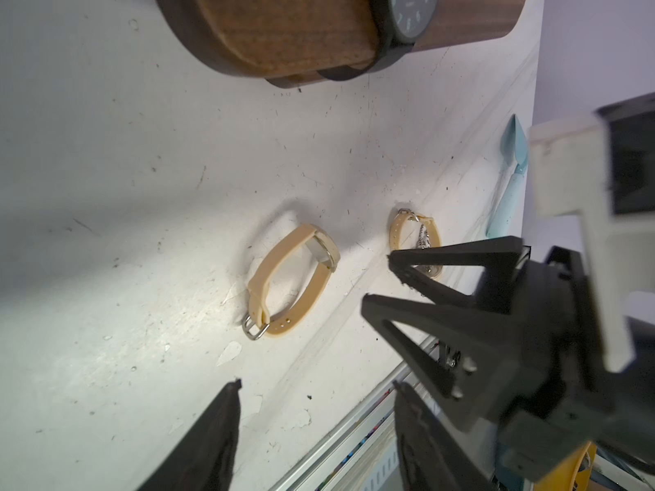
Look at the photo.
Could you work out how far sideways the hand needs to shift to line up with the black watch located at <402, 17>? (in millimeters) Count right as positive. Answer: +32
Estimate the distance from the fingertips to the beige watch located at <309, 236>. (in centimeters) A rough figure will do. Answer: 9
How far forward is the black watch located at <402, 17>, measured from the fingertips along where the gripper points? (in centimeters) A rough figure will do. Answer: 7
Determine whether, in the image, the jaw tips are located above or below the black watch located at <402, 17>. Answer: below
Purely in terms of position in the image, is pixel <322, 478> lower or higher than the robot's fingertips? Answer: lower
